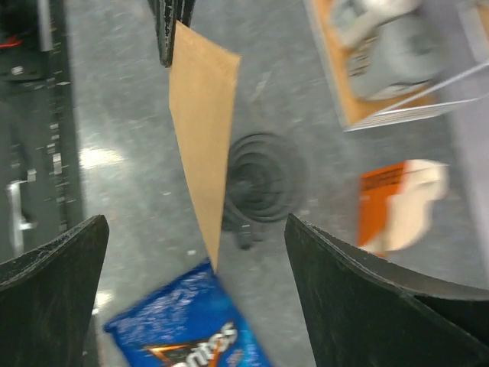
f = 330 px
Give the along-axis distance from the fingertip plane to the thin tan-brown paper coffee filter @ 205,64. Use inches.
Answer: 2.1 in
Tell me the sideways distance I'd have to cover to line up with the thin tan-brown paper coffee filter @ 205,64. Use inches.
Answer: 0.2 in to the right
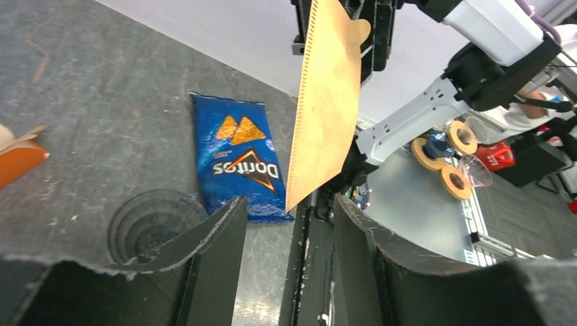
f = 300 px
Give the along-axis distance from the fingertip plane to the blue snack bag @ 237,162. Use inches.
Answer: 11.1 in
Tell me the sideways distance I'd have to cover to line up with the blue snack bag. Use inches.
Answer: 4.1 in to the left
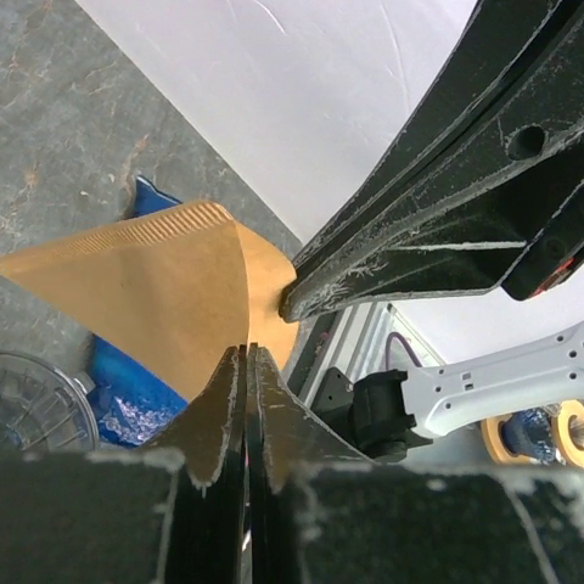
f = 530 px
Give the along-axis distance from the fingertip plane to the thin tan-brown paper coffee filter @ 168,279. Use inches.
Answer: 0.9 in
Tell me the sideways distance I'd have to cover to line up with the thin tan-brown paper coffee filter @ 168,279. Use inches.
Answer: 0.9 in to the left
